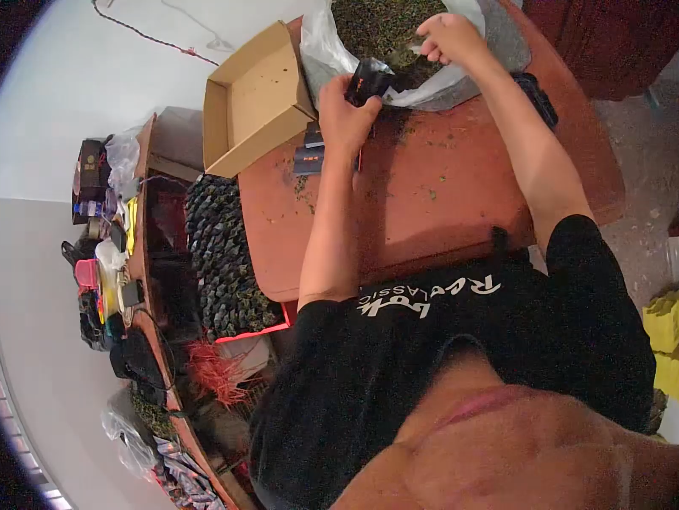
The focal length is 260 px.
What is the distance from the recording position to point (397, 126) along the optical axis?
0.40 metres

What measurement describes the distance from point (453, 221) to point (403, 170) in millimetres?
115

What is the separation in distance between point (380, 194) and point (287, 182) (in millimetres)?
195

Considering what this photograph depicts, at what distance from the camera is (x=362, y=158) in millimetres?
424

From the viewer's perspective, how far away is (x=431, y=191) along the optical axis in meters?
0.39

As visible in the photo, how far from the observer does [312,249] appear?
0.36 meters

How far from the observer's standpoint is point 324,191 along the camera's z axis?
13.63 inches

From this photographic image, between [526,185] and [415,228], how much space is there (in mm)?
186

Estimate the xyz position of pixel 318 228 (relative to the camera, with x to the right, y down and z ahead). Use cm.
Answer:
(-2.9, -3.6, 35.4)

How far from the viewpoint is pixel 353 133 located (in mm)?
323

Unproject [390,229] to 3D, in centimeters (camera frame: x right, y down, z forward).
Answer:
(8.3, -4.2, 41.8)

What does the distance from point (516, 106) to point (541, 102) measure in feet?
0.52

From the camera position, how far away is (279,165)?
1.664 feet

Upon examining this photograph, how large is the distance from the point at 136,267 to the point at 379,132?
32.88 inches

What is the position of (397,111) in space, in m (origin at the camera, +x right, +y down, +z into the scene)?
(0.096, -0.249, 0.395)

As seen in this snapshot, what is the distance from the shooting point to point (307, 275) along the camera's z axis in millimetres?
369

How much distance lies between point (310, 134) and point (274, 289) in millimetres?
331

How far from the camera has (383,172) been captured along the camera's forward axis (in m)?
0.41
